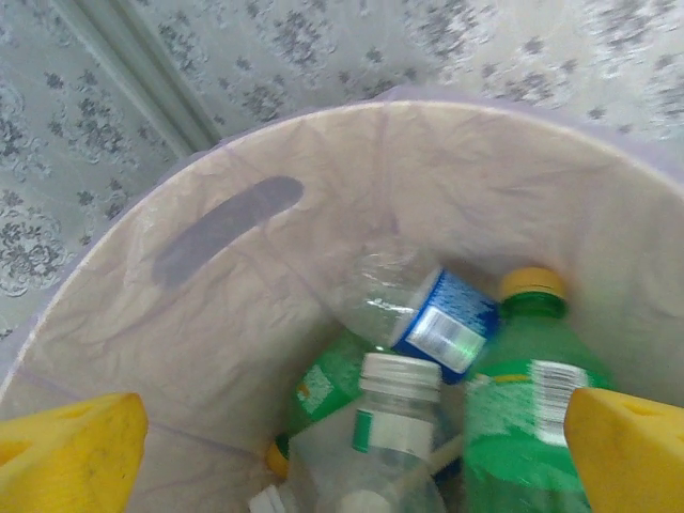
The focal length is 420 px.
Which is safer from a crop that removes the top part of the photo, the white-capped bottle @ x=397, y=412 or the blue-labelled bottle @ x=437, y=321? the white-capped bottle
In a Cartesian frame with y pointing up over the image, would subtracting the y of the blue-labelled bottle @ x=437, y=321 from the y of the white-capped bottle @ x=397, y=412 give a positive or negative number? negative
